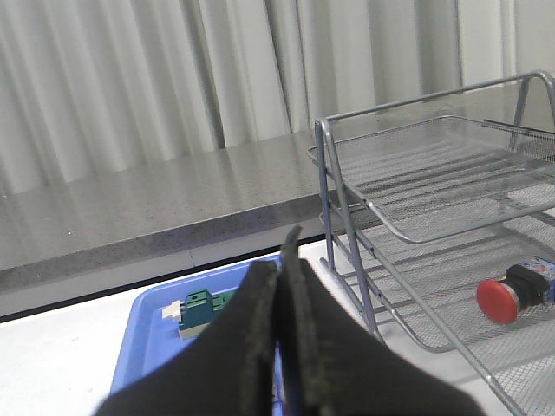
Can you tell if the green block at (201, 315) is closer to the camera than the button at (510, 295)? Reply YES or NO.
NO
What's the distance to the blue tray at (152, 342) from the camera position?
The z-distance from the camera to the blue tray at (152, 342) is 57.3 cm.
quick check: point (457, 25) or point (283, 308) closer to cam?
Of point (457, 25) and point (283, 308), nearest the camera position is point (283, 308).
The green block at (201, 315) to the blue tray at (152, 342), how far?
Straight-line distance, the green block at (201, 315) to the blue tray at (152, 342): 7.6 cm.
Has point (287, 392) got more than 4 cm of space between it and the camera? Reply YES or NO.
YES
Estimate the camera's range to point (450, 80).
The range from the camera to point (450, 80) is 132.6 cm.
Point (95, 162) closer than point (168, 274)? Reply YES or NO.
NO
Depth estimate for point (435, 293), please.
From where the picture was taken, point (435, 293) is about 54.8 cm away.
